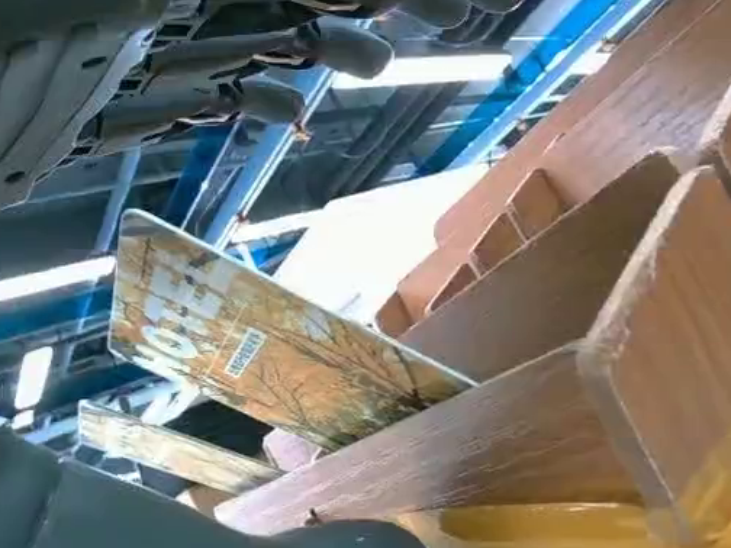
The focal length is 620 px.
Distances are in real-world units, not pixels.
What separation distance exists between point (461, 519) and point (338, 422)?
0.032 meters

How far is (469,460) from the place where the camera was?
7.6 cm

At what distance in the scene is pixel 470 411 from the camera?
2.90 inches

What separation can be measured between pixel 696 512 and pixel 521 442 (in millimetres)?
22

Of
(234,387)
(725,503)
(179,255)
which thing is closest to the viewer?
(725,503)

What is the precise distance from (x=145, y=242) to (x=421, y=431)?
43 millimetres

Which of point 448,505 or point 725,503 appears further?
point 448,505

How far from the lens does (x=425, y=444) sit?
8.4 centimetres

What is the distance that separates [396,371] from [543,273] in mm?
26

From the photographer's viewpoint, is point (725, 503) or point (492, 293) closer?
point (725, 503)

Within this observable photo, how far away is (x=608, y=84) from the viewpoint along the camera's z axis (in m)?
0.185

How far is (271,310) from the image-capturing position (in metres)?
0.082

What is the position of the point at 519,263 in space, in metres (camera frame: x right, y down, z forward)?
(0.023, -0.002, 0.093)

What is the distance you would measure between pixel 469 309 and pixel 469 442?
3.3cm

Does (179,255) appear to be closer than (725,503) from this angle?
No

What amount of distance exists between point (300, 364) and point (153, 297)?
0.076 feet

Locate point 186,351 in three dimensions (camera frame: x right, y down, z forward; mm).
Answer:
(-29, 13, 102)

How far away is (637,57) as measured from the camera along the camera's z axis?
175mm

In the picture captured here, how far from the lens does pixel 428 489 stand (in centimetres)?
8.6

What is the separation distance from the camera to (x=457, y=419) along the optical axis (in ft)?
0.251

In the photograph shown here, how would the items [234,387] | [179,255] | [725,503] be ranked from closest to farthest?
[725,503], [179,255], [234,387]

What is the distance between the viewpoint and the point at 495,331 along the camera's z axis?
101 mm

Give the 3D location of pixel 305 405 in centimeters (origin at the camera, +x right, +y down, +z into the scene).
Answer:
(-1.0, 2.2, 10.5)
